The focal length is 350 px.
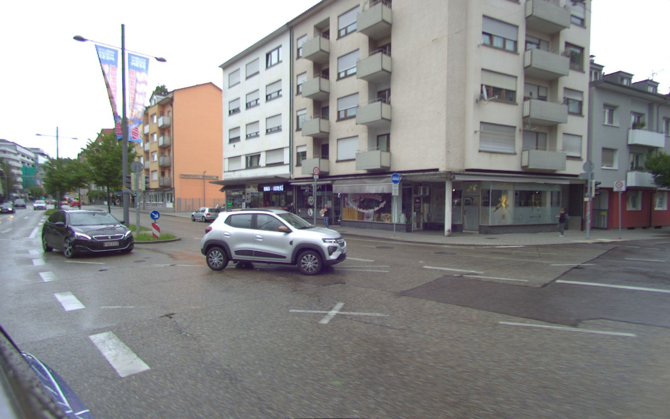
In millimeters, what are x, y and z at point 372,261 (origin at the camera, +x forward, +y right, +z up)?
(10411, 1275, -1532)

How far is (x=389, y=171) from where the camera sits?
2175 cm

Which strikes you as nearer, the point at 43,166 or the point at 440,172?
the point at 440,172

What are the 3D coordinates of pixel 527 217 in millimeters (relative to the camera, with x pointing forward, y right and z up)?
(21711, 12295, -572)

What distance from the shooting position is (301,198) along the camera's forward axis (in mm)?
29605

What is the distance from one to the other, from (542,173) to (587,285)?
693 inches

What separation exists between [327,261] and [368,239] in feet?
38.7

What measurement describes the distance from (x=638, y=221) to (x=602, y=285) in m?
27.3

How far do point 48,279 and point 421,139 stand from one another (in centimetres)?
1769

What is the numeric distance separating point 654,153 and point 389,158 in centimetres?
2222

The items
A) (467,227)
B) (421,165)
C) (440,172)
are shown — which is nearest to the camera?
(440,172)

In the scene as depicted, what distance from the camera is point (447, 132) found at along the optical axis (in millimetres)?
18966

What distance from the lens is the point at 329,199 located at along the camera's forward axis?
106ft

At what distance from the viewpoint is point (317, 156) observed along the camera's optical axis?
27522 millimetres

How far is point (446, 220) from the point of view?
19.3 metres

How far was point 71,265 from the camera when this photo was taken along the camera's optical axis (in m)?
9.72

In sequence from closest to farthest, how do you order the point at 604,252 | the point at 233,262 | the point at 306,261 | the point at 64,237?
the point at 306,261 → the point at 233,262 → the point at 64,237 → the point at 604,252

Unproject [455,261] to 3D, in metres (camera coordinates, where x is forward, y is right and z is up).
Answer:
(10.41, 3.76, -1.55)

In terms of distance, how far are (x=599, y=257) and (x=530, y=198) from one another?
1364cm

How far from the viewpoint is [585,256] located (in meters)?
12.4

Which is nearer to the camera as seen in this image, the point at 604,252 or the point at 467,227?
the point at 604,252

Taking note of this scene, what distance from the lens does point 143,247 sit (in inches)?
544

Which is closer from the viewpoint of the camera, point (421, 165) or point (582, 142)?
point (421, 165)
